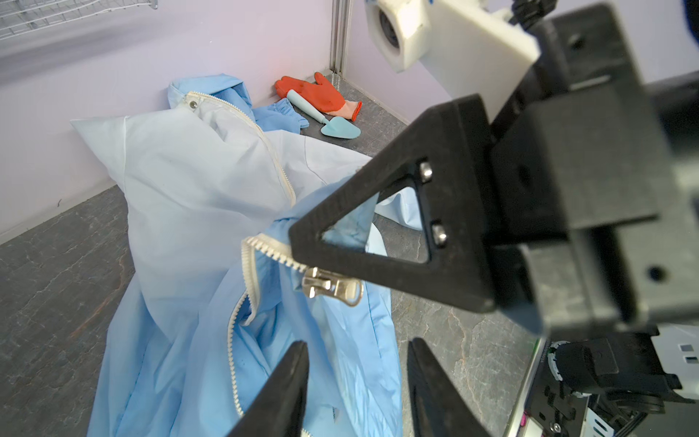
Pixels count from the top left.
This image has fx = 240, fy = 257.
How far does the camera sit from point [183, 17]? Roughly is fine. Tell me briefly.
The camera is separated from point [183, 17] by 41 centimetres.
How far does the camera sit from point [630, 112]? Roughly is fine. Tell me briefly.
The camera is separated from point [630, 112] by 5 centimetres.
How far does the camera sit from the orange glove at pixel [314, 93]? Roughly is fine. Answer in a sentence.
The camera is separated from the orange glove at pixel [314, 93] by 60 centimetres.
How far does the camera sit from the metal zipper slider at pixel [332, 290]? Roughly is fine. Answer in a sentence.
The camera is separated from the metal zipper slider at pixel [332, 290] by 11 centimetres.
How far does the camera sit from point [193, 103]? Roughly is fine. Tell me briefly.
The camera is separated from point [193, 103] by 38 centimetres.
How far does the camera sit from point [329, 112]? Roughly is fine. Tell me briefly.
The camera is separated from point [329, 112] by 60 centimetres.
